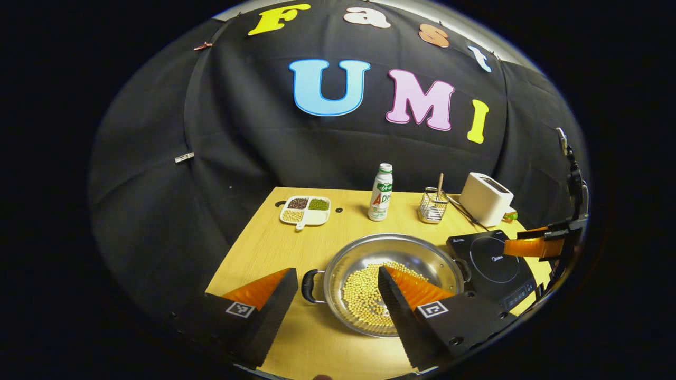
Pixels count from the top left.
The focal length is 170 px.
Prompt: Which is closer to the camera if you compare the surface at <309, 178> and the surface at <411, 239>?
Response: The surface at <411, 239>.

Prompt: What's the range from the camera to the surface at <308, 76>?
Response: 52.7 cm.

Prompt: So is the surface at <389, 258> further from the camera than 20 cm, would you say? Write 1 for yes and 0 for no.
Response: 1

Prompt: Not the pixel distance, the real one: how far is the surface at <411, 239> from the surface at <308, 76>?
Response: 74.6 cm.

Prompt: The surface at <478, 207> or the surface at <249, 183>: which one is nearer the camera?
Response: The surface at <478, 207>.

Prompt: What is the depth value of the surface at <212, 286>?
Response: 25.0 cm.

Prompt: Can you estimate how far the surface at <212, 286> is from the surface at <389, 258>?
Response: 44.1 cm.

